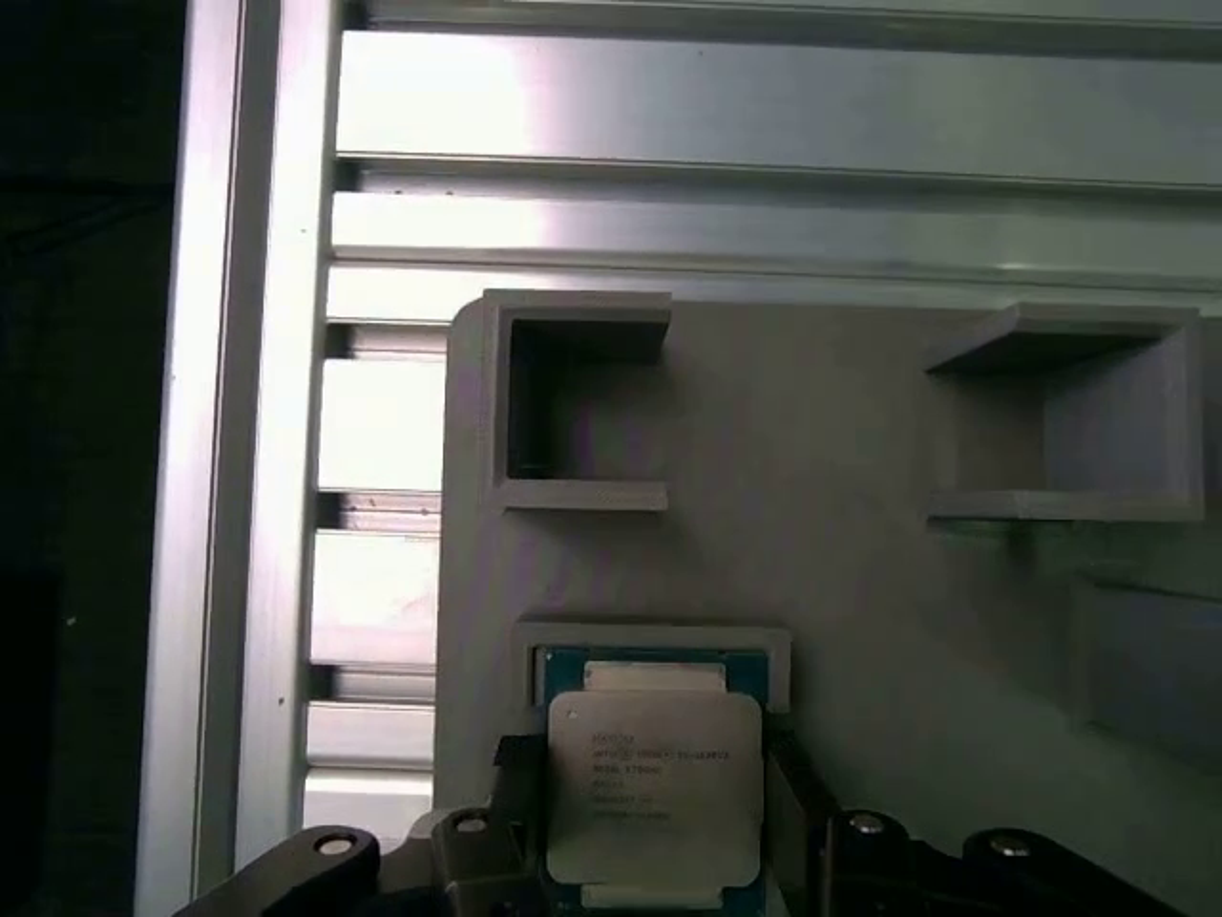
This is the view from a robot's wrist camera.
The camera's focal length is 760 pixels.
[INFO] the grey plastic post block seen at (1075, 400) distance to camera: 158mm
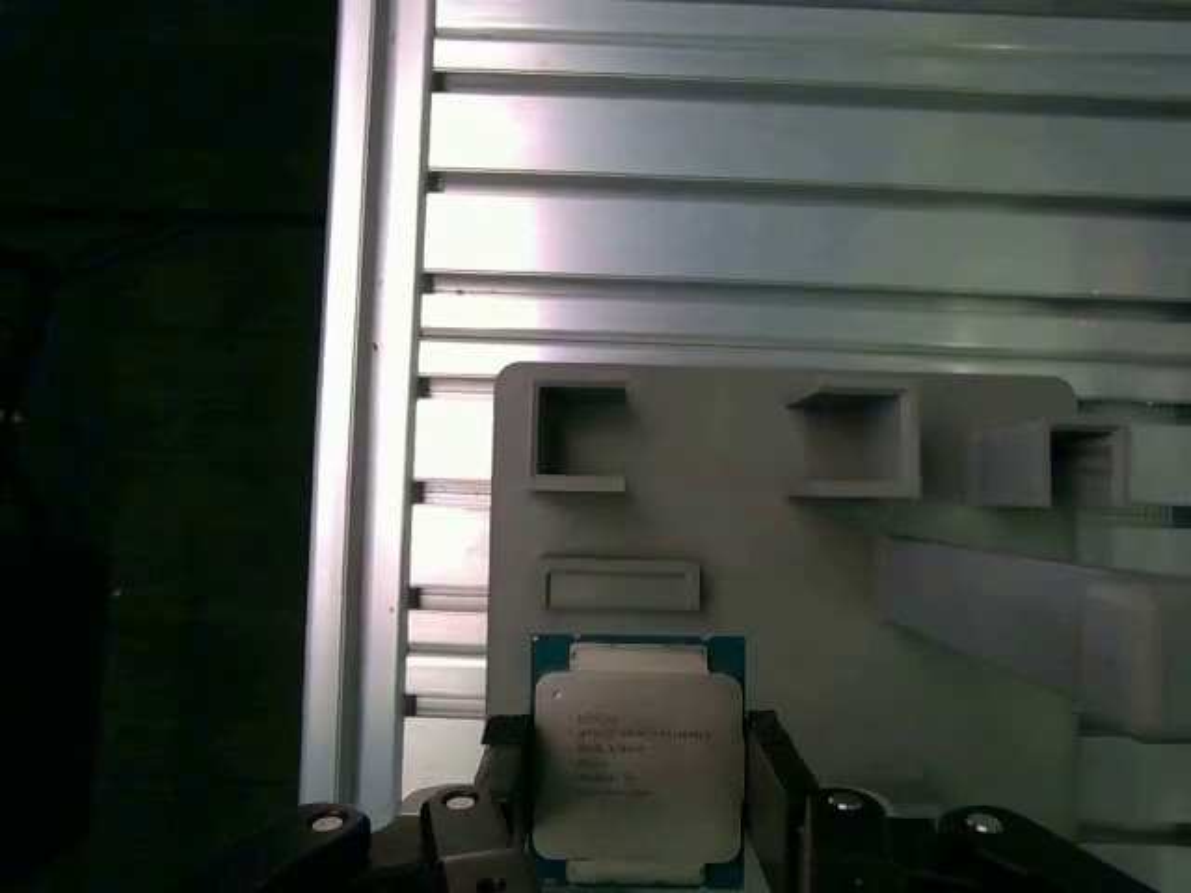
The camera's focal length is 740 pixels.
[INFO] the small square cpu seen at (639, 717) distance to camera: 149mm
